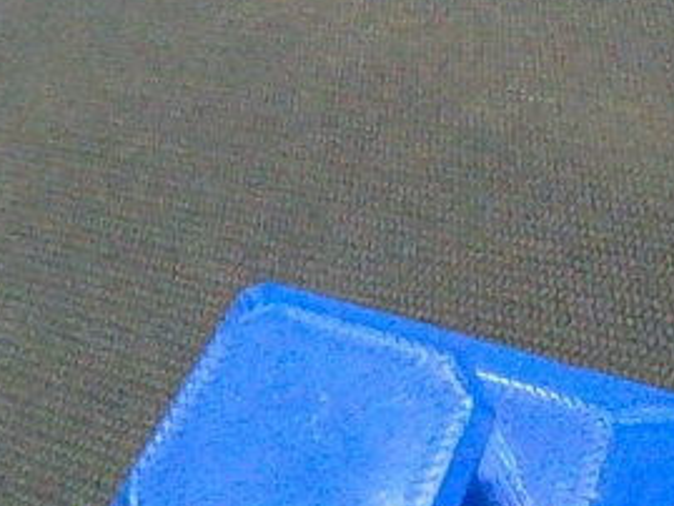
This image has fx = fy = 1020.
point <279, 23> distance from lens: 25.5 centimeters.
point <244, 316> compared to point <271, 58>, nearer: Point <244, 316>.
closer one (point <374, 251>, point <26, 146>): Point <374, 251>.
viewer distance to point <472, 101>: 22.2 centimeters.
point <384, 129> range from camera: 22.1 centimeters.
